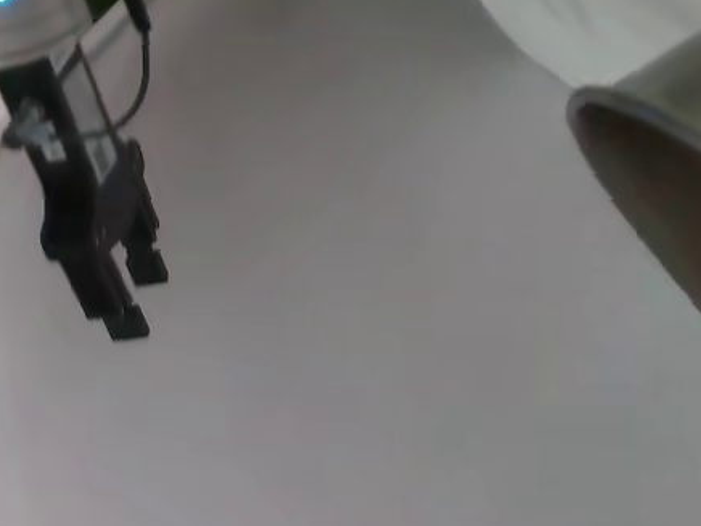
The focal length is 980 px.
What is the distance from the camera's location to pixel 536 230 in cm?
63.8

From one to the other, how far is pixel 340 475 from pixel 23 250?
1.218 ft

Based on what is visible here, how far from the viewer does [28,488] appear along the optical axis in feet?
2.433

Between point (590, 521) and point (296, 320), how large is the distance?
24.3cm

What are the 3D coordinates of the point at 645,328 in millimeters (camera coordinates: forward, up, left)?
(583, -39, -173)

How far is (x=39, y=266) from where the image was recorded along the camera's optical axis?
82.3 centimetres

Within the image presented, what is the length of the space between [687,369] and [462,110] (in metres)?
0.240

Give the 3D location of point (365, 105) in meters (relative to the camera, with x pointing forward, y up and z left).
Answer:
(0.733, 0.118, -0.011)

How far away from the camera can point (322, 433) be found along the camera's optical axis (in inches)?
25.63

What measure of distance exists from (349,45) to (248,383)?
0.892 feet

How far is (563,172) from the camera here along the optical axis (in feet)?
2.109

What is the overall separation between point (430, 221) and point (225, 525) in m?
0.249

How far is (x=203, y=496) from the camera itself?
672mm

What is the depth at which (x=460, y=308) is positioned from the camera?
64.1 cm

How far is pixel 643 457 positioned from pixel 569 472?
0.042 metres

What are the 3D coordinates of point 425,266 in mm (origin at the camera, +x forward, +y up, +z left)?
(663, -2, -50)

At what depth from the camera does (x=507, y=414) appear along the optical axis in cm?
60.2

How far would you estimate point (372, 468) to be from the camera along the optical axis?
2.056ft
